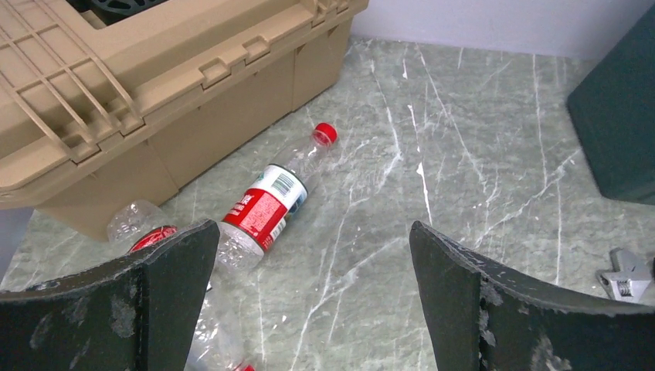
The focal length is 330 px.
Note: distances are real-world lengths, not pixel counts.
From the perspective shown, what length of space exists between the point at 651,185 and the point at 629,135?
0.243ft

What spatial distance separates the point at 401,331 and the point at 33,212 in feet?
1.529

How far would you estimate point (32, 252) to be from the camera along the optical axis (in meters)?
0.381

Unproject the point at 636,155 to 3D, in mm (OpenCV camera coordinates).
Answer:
(425, -44, 452)

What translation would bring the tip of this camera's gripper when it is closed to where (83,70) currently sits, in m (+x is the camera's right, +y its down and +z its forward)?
(-0.170, -0.102, 0.089)

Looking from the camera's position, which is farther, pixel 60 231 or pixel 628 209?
pixel 628 209

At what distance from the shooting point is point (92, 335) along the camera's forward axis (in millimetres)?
69

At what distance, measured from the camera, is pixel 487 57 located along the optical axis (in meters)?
0.631

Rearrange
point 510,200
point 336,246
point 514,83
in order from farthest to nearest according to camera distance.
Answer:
point 514,83 > point 510,200 > point 336,246

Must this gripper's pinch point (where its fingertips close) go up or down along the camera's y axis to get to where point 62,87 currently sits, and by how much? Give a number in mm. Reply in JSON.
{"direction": "up", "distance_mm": 88}

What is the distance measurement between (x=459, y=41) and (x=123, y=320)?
700 millimetres

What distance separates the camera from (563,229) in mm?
470

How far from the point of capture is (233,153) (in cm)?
47.0

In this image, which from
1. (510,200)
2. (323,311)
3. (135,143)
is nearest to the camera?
(135,143)

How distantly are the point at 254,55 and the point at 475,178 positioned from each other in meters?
0.359

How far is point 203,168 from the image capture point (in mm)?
434

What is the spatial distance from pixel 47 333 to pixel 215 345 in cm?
32.9

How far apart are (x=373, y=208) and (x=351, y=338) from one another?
0.167m

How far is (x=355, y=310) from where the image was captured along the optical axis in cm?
38.9

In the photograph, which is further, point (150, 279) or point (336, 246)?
point (336, 246)

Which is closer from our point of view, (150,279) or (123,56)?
(150,279)

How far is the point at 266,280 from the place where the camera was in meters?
0.394

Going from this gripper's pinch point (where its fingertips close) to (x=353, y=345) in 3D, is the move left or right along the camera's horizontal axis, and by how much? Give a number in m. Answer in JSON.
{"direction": "right", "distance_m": 0.036}

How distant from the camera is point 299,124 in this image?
0.506 meters

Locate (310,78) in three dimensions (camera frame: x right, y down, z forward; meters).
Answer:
(-0.023, -0.154, 0.471)

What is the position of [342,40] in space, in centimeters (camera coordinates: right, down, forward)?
(2.2, -20.4, 46.2)

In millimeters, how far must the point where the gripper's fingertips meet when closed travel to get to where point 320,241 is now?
279
